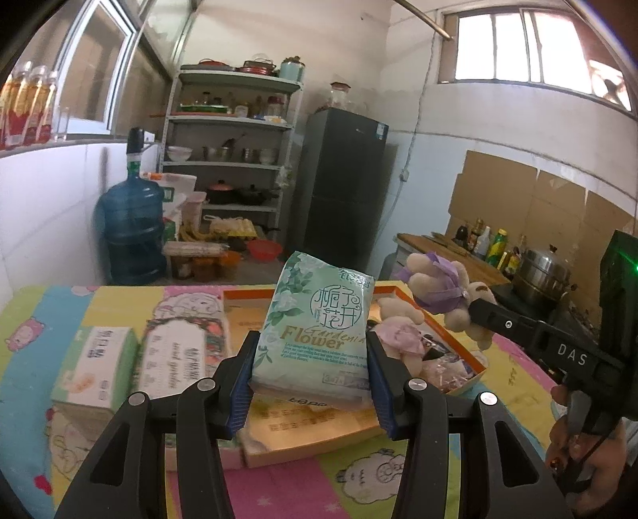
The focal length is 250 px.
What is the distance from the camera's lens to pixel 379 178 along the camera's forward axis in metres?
1.933

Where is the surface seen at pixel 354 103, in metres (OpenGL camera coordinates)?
(0.374, 1.588, -1.886)

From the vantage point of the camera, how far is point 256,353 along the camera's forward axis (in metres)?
0.096

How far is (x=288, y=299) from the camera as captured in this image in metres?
0.116

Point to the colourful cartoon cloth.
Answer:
[40,315]

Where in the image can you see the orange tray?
(319, 439)

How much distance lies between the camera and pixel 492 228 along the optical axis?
3.850ft

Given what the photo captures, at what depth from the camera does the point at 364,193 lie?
1.959 meters

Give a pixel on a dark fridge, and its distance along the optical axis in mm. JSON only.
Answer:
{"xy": [339, 192], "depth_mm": 1875}

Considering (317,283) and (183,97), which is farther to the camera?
(183,97)

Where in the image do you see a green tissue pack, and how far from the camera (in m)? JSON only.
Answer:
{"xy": [319, 327], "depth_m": 0.107}

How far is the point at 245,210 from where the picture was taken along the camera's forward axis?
6.402 ft

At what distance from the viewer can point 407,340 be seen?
0.761 feet

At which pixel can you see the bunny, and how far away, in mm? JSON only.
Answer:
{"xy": [443, 288], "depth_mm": 153}

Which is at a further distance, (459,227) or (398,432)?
(459,227)

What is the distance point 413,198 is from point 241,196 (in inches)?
54.48

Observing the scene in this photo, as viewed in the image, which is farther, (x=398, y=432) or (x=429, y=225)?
(x=429, y=225)

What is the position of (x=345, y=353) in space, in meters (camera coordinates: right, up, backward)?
(0.013, -0.035, -0.103)

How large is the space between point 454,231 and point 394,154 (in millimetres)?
959

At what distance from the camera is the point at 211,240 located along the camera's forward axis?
1269mm

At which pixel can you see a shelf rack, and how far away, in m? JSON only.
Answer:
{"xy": [227, 160], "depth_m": 1.742}

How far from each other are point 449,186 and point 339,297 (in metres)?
1.757
